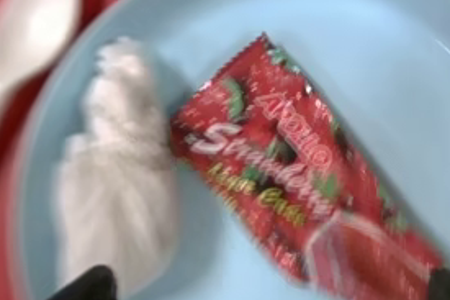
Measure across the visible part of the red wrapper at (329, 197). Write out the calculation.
Real size ≈ 4.7 cm
Edges: (268, 254), (369, 162)
Size in the image = √((369 − 268)² + (254 − 162)²) = 137 px
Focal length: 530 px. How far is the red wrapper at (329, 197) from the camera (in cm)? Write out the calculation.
Distance from the camera = focal length × real size / size in the image = 530 × 4.7 / 137 = 18.2 cm
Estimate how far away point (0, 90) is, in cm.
20.3
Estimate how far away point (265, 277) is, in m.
0.188
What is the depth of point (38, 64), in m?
0.204
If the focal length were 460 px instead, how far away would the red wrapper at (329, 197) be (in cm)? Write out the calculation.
Distance from the camera = focal length × real size / size in the image = 460 × 4.7 / 137 = 15.8 cm
